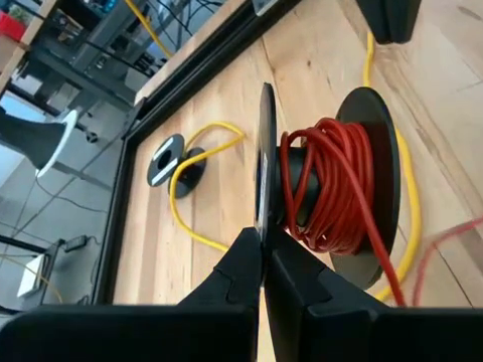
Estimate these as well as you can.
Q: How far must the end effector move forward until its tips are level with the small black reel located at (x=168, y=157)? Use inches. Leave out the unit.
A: 10.8
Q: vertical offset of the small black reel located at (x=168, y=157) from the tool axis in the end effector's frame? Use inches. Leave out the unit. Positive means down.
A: 1.8
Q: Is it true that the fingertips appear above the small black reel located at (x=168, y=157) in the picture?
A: no
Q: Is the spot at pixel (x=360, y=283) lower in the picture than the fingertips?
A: yes
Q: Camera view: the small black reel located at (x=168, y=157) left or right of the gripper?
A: left
